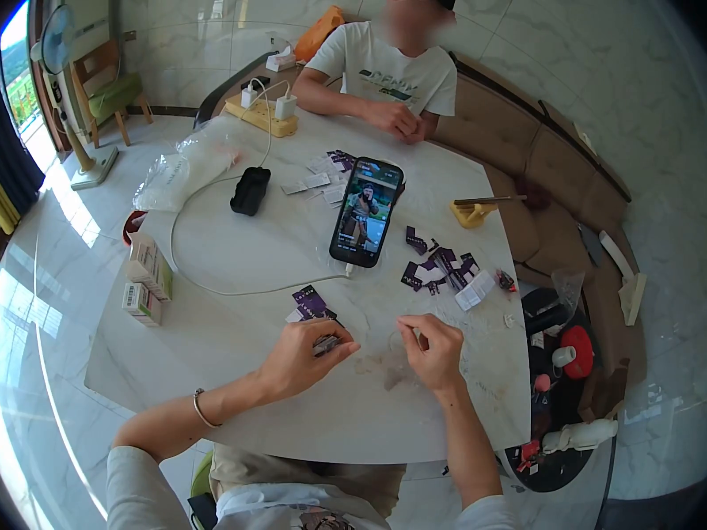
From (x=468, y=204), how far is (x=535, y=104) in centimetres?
167.4

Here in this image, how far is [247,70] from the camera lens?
3.722 feet

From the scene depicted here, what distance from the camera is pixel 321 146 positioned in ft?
1.956

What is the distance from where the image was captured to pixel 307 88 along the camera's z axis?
0.630 metres

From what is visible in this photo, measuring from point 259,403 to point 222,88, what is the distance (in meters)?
1.384

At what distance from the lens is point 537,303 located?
6.155 ft

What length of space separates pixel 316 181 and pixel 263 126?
0.706 feet

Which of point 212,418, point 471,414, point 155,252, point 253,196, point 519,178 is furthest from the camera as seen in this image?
point 519,178

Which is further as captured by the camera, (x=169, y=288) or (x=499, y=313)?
(x=499, y=313)

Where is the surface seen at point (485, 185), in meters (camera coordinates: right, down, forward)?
(0.399, -0.240, 0.724)

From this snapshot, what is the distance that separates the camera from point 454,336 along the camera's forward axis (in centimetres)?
31.0

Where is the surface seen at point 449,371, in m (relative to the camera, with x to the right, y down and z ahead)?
(0.125, 0.138, 0.316)

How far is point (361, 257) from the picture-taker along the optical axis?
436 mm

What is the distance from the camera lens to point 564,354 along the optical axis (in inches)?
34.19

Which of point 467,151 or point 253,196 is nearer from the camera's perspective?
point 253,196

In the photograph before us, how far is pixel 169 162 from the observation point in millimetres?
425

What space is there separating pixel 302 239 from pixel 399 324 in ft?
0.709

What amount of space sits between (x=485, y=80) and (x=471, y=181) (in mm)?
1331

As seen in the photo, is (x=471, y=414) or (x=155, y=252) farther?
(x=471, y=414)

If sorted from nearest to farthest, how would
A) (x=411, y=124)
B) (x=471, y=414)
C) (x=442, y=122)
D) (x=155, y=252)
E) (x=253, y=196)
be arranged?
(x=155, y=252) → (x=471, y=414) → (x=253, y=196) → (x=411, y=124) → (x=442, y=122)

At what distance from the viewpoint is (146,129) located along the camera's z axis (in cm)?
158.5

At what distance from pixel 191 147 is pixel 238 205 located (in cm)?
17.9

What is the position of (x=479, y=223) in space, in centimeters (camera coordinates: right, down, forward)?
(30.9, -10.1, 60.8)
